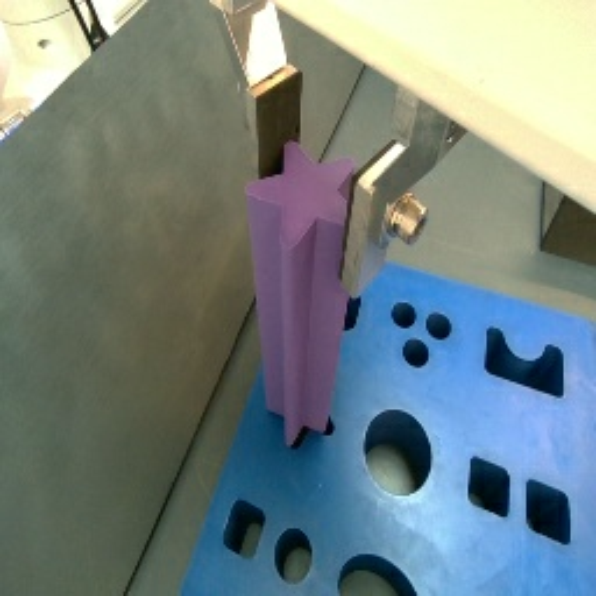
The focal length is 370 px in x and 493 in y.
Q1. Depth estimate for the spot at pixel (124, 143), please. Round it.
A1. Roughly 30 cm.

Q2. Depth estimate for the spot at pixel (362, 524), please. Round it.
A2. Roughly 22 cm.

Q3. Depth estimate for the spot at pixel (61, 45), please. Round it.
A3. Roughly 39 cm.

